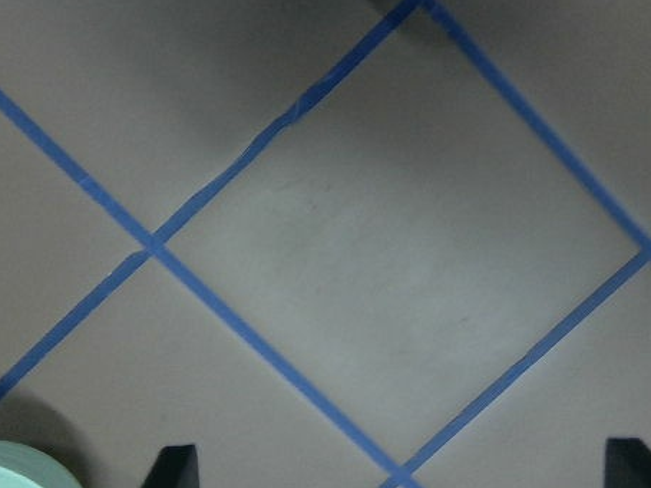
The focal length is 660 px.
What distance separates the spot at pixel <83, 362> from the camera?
456 mm
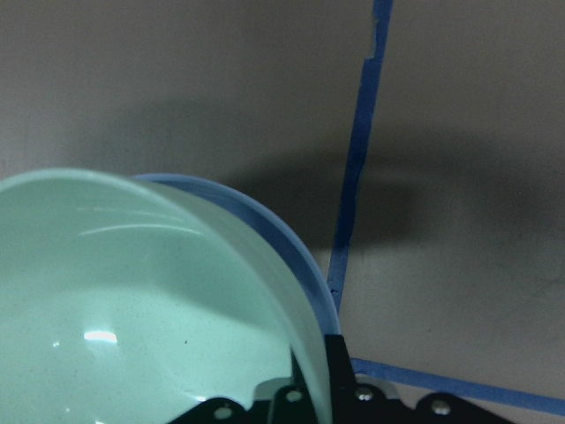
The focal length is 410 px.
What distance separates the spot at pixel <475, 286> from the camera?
230 mm
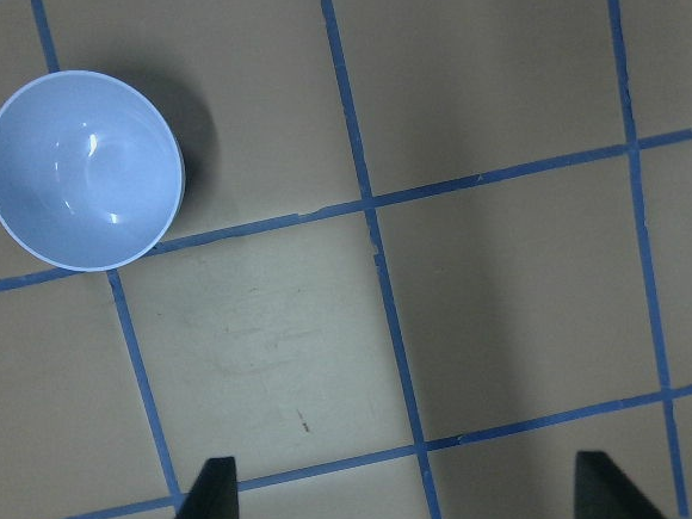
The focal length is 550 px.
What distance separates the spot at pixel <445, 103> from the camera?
485 mm
